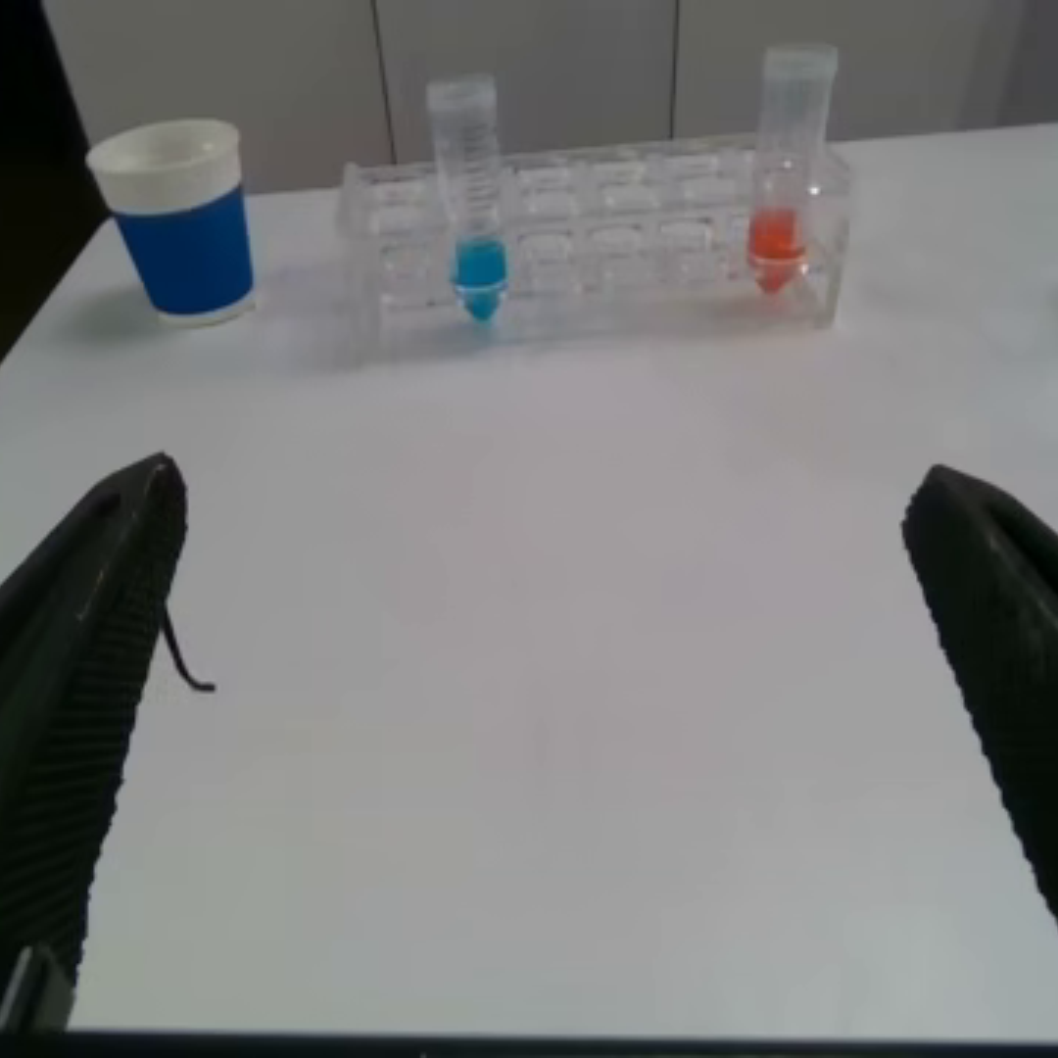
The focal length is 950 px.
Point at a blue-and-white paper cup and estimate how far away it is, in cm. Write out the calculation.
Pixel: (168, 174)
Edge pixels: (160, 125), (182, 324)
Size in the image = sqrt((182 - 160)^2 + (324 - 125)^2) = 200 px
Real size ≈ 10.6 cm
Depth = focal length * real size / size in the image = 950 * 10.6 / 200 = 50.4 cm
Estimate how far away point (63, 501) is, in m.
0.413
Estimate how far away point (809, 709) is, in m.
0.296
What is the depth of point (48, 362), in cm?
50.8
